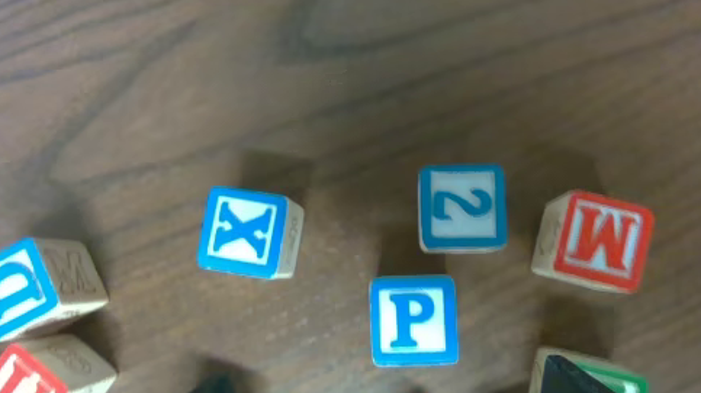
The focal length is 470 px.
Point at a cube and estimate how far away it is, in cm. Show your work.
Pixel: (35, 283)
Opposite edges: (18, 242), (50, 322)
Apparent size = √((50 − 18)² + (322 − 242)²) = 86 px
Actual size ≈ 3.3 cm
Depth = focal length × actual size / apparent size = 470 × 3.3 / 86 = 18.0 cm
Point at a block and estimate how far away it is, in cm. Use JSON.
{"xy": [41, 390], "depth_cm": 17.2}
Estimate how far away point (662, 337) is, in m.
0.188
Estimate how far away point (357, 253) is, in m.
0.199
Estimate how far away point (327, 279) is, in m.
0.199
